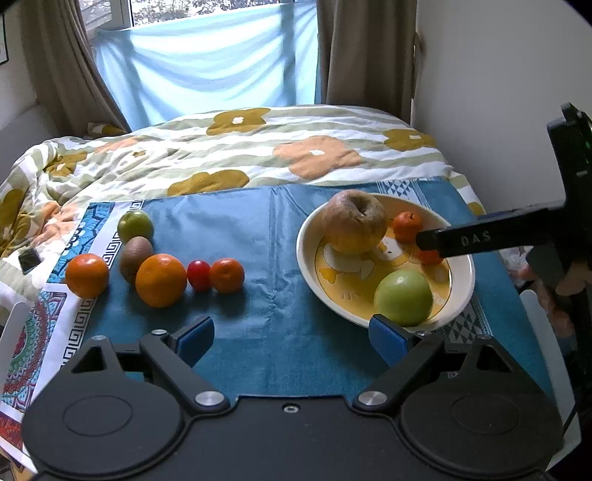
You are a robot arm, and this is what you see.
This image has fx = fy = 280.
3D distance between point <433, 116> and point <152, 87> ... 157.2 cm.
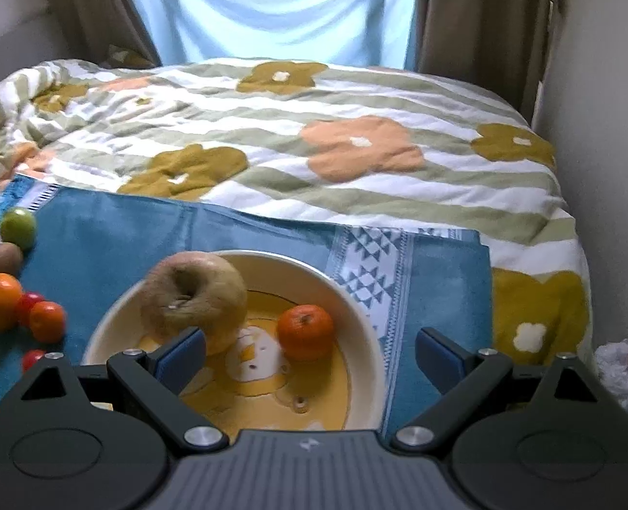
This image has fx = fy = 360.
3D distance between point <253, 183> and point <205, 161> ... 14.5 cm.
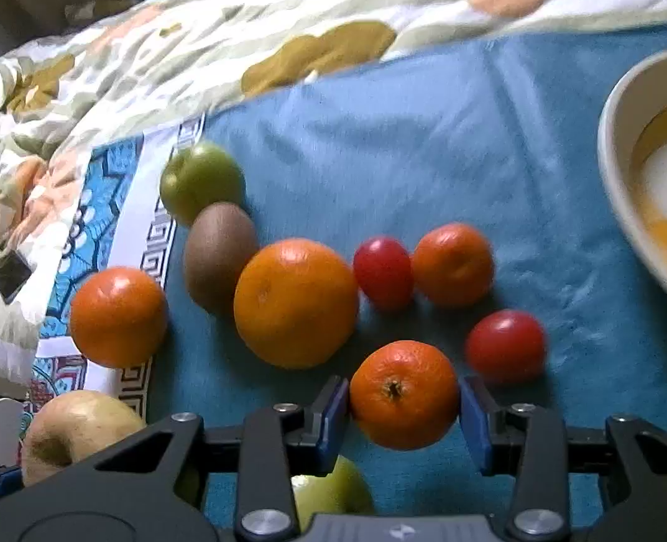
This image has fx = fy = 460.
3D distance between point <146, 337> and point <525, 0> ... 70.3 cm.
